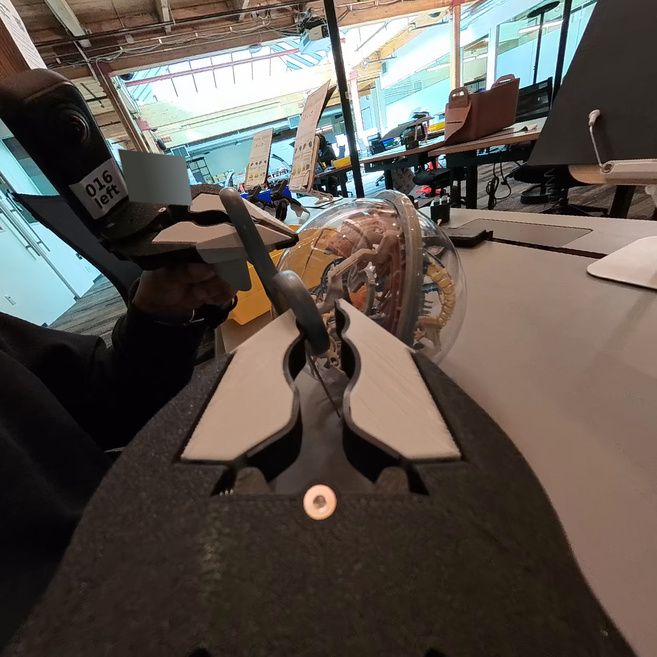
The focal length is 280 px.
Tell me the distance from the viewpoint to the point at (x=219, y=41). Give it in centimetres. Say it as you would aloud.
four hundred seventy-eight centimetres
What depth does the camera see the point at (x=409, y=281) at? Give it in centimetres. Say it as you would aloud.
seventeen centimetres
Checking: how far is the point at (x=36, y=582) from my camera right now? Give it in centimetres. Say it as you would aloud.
twenty-one centimetres
